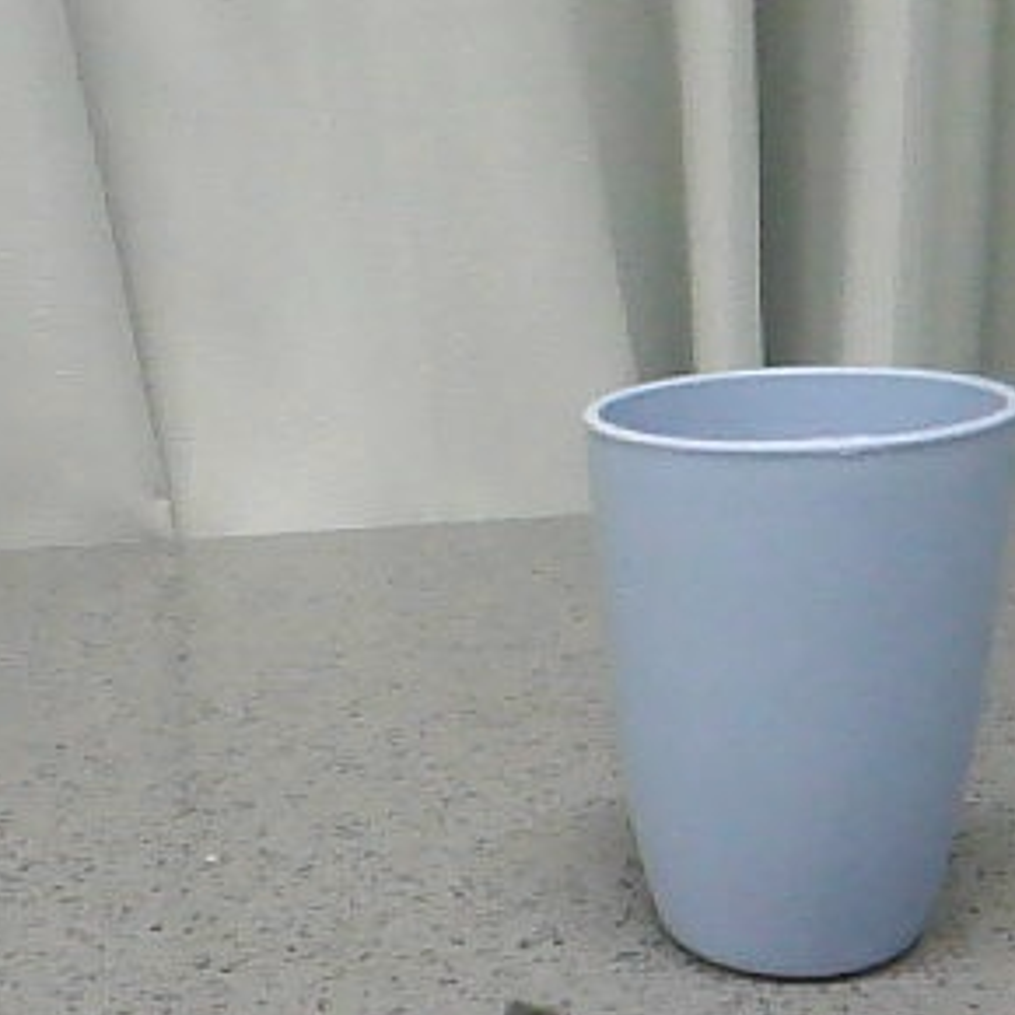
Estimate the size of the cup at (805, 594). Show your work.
Physical size ≈ 12.1 cm
Opposite edges: (805, 369), (805, 974)
Apparent size = 974 - 369 = 605 px
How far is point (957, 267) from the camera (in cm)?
69.0
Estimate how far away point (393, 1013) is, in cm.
32.3
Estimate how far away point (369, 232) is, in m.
0.64
